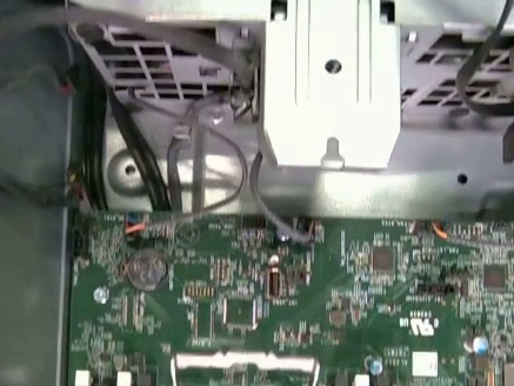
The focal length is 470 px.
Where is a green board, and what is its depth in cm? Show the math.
Position in the image: (376, 297)
Endpoints: (68, 357), (502, 369)
Apparent size = √((502 − 68)² + (369 − 357)²) = 434 px
True size ≈ 22.6 cm
Distance from the camera = focal length × true size / apparent size = 470 × 22.6 / 434 = 24.5 cm
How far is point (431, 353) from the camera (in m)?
0.239
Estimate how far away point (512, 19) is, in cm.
16.7
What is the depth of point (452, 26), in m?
0.167
